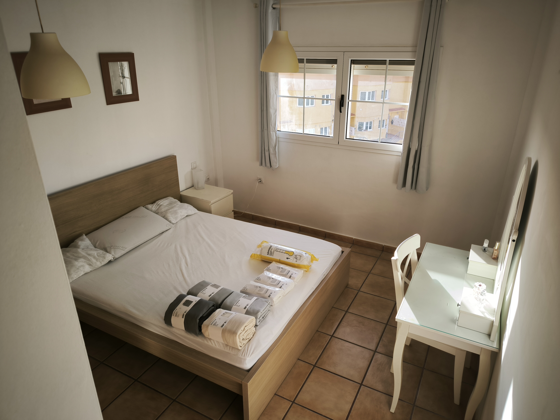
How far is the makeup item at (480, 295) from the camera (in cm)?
202.4
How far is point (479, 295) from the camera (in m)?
2.00
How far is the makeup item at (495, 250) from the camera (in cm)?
248.6
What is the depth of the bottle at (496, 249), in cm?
248.6
